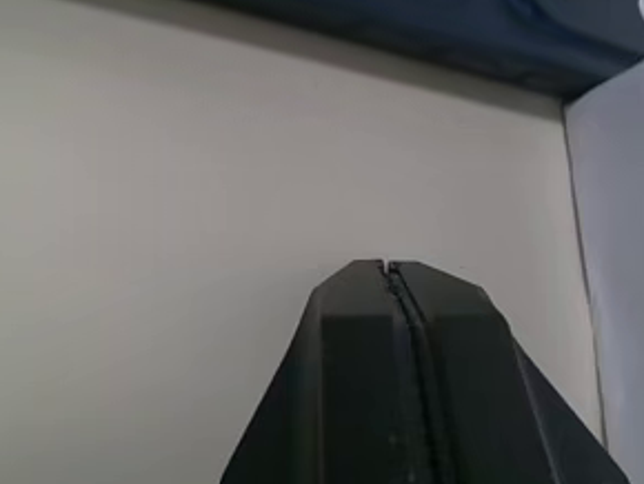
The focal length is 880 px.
What's the z-distance of the point at (365,482) from the camera?
Answer:
2.4 inches
How far into the scene is the point at (587,300), counting from the camera?
Answer:
4.9 inches
Estimate depth: the point at (229,69).
Answer:
4.2 inches
Using depth, how far is the point at (587,300) from the point at (365,482)?
Answer:
2.9 inches
